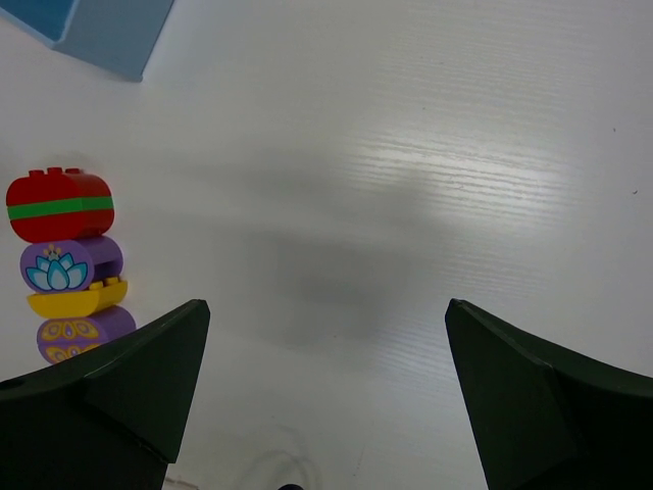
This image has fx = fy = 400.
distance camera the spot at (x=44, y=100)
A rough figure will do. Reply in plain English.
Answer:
304 mm from the camera.
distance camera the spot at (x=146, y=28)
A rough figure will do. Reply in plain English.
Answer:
264 mm from the camera.
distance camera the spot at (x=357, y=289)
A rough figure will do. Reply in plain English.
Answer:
283 mm from the camera.
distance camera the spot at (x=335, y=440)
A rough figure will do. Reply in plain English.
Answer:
304 mm from the camera.
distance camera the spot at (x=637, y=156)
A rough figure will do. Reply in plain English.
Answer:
240 mm from the camera.
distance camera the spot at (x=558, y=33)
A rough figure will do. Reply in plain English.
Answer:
237 mm from the camera.
